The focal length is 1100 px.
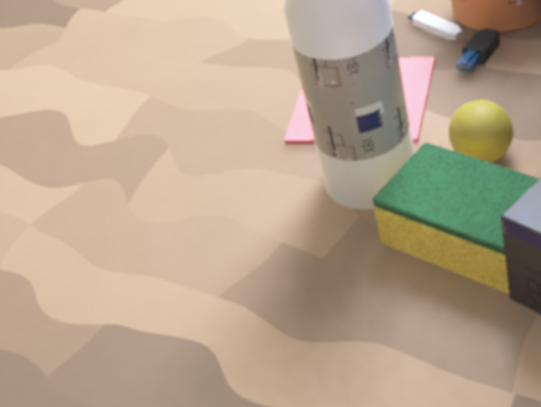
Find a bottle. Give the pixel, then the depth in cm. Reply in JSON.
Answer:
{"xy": [340, 32], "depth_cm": 60.2}

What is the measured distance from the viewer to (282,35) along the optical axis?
856 mm

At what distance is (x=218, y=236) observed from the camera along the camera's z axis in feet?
2.294

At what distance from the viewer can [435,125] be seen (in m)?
0.735

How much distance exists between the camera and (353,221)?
683 millimetres

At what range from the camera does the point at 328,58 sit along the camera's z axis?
2.018ft

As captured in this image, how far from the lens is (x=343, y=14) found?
0.596 meters

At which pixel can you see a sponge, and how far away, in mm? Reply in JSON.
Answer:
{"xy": [450, 212], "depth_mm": 618}

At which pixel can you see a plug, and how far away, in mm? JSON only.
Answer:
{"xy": [479, 49], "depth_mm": 766}
